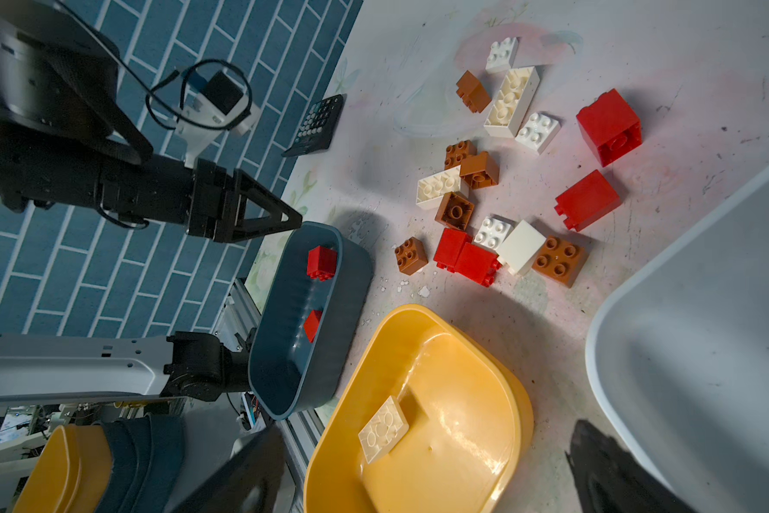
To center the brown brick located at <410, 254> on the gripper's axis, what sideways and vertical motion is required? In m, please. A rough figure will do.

The sideways and vertical offset from the gripper's axis to the brown brick located at <410, 254> is 0.01 m left and 0.06 m down.

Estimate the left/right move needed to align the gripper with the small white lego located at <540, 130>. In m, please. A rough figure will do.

Just about 0.12 m right.

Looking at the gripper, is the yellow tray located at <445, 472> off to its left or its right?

Right, I think.

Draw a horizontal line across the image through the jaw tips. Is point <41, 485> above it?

No.

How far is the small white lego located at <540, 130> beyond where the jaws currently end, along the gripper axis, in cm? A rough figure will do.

Estimated 26 cm.

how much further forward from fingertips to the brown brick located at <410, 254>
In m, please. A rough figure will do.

The brown brick located at <410, 254>: 0.26 m.

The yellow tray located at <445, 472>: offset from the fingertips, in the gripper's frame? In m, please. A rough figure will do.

The fingertips will meet the yellow tray located at <445, 472> after a gripper-frame move of 0.03 m right, 0.20 m down and 0.11 m forward.

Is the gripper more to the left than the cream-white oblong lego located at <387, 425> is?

no

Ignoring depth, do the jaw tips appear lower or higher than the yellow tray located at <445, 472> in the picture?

The jaw tips are higher in the picture.

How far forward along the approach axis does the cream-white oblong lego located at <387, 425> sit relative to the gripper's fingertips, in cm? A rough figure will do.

15 cm more.

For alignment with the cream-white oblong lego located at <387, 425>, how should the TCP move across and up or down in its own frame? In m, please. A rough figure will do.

It's 0.03 m left and 0.20 m down in the gripper's frame.

